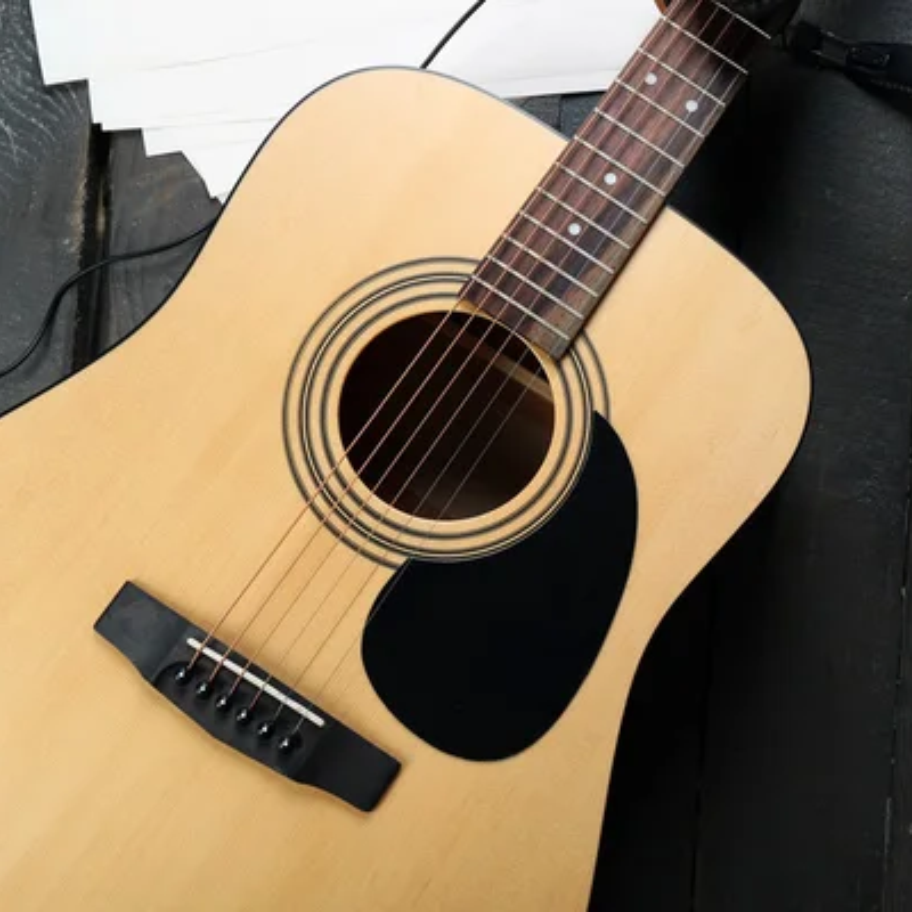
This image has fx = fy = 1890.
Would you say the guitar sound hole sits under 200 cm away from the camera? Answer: Yes
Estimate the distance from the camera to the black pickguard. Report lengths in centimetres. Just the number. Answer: 85.0
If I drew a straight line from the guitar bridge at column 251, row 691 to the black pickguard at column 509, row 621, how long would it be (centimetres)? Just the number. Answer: 11.8
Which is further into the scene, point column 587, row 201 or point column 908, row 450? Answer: point column 908, row 450
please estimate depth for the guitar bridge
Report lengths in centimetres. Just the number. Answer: 83.6
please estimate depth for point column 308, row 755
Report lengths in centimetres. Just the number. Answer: 82.8
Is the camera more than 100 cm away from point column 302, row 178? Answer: No
